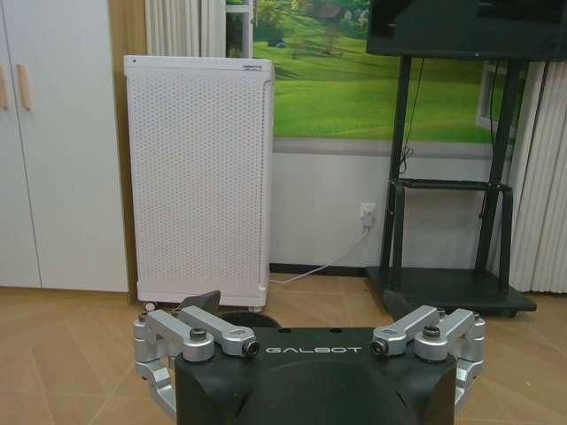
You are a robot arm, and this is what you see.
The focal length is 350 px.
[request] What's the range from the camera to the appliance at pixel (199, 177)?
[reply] 1.39 m
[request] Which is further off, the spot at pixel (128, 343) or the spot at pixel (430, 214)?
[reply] the spot at pixel (430, 214)
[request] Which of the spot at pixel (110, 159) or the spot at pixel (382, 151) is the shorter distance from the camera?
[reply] the spot at pixel (110, 159)
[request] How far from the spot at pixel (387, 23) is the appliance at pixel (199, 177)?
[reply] 1.02 m
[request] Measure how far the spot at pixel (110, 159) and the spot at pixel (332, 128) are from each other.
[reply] 1.08 m
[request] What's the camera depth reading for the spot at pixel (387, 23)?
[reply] 1.46 m
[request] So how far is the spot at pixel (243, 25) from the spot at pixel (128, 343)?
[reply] 1.54 m
